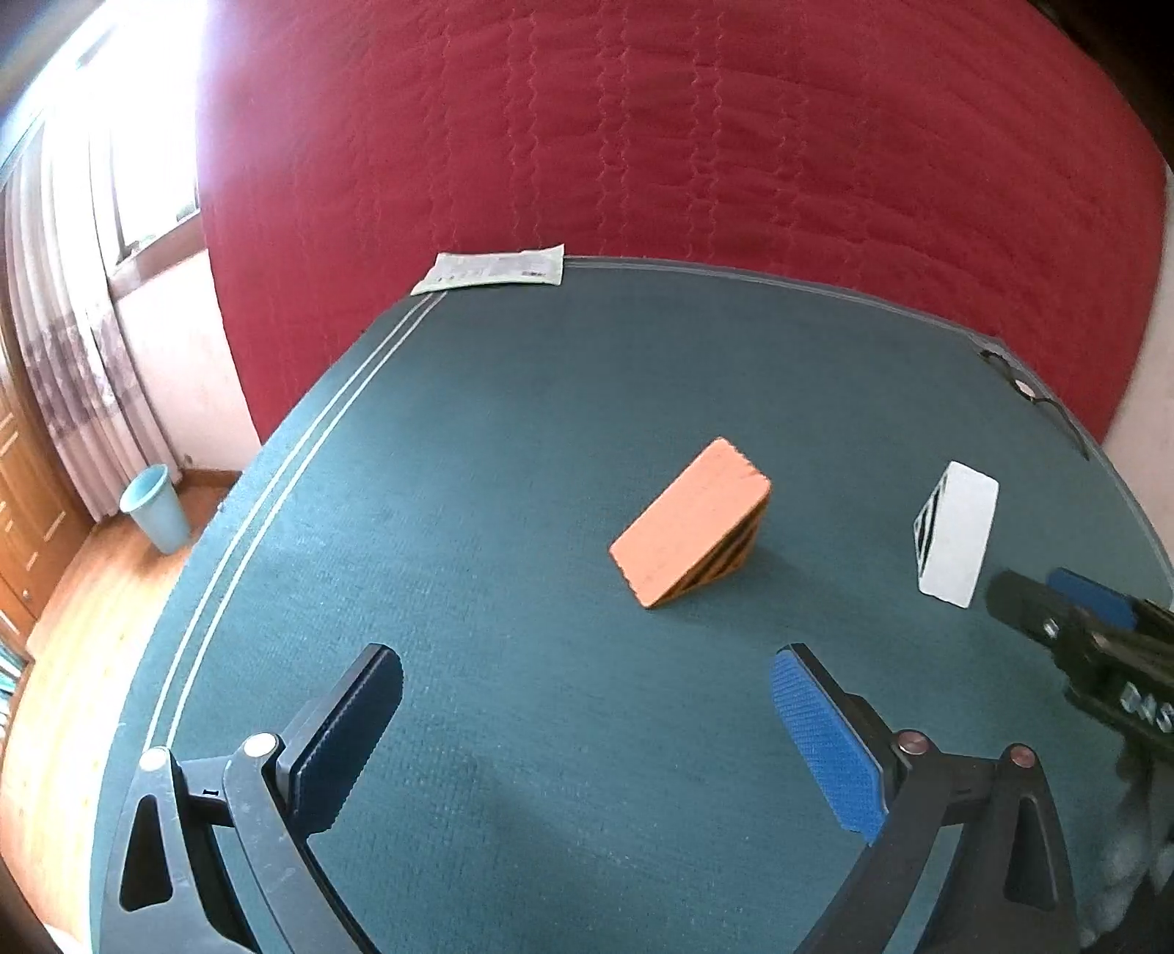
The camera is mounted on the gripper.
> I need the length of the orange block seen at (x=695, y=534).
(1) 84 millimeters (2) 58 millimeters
2
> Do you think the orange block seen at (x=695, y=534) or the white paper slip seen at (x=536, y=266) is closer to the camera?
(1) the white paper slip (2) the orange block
2
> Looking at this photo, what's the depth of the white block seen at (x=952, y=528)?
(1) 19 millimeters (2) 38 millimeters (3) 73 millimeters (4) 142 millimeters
4
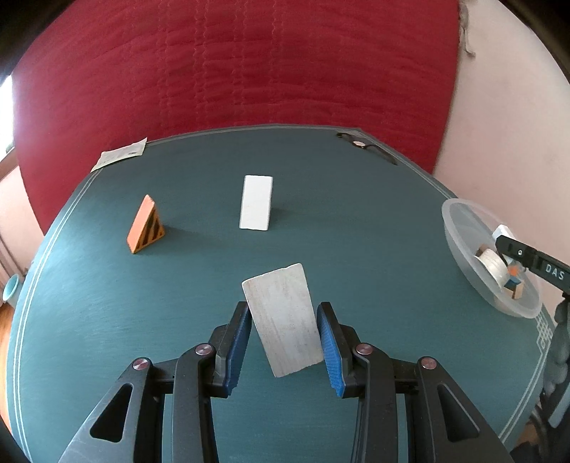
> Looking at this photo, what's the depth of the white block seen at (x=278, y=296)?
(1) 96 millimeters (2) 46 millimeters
1
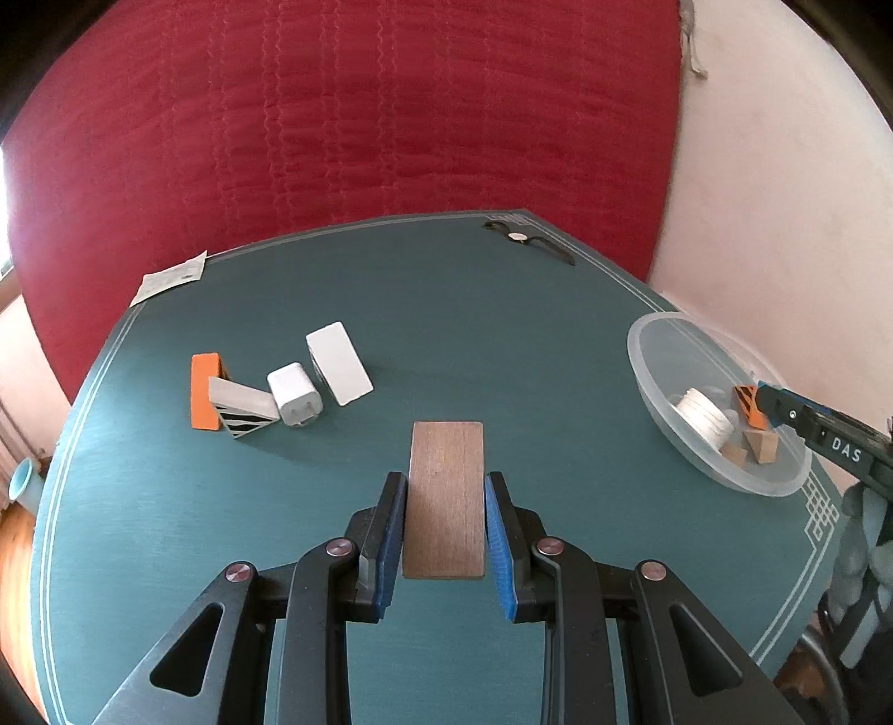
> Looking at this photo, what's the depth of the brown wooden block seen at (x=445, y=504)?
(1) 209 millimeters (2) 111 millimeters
2
